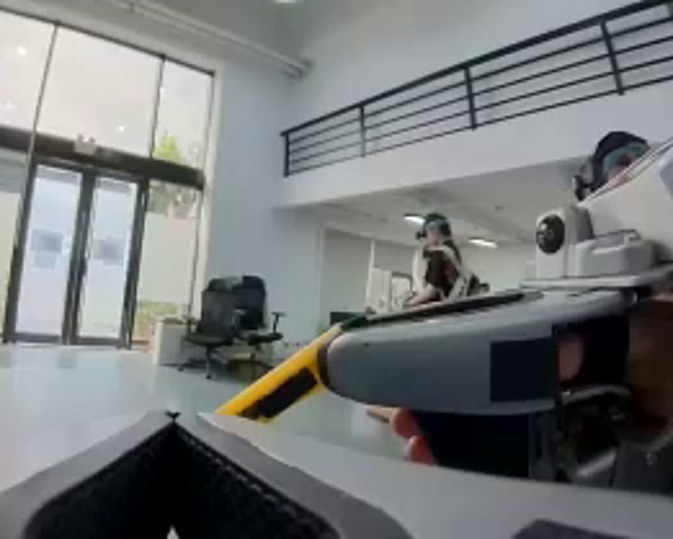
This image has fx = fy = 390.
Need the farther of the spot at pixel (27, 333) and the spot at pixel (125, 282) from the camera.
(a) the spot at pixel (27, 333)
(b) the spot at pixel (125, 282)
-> (b)
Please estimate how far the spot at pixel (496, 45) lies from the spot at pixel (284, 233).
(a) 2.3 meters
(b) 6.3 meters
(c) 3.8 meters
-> (c)
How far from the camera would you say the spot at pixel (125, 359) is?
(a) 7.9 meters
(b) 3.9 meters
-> (b)
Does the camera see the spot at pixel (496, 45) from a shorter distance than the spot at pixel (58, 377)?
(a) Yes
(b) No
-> (b)
